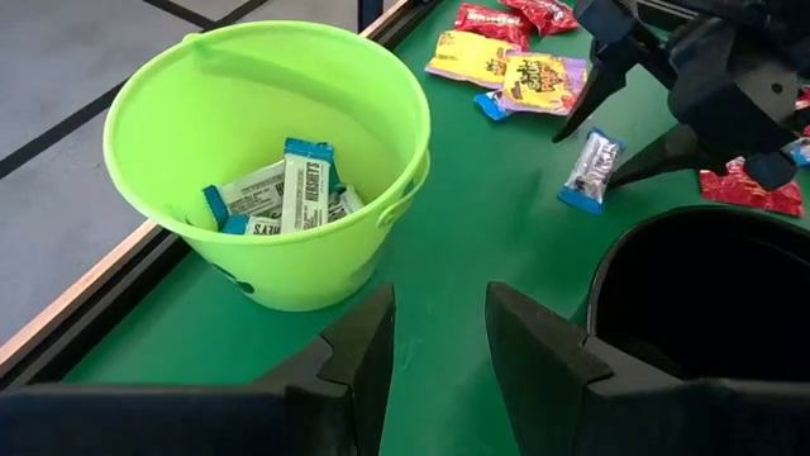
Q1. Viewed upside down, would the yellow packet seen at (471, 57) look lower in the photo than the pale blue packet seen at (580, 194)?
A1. Yes

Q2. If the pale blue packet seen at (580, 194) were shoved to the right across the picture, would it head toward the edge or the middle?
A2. The edge

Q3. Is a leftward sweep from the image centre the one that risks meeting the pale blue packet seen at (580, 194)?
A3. No

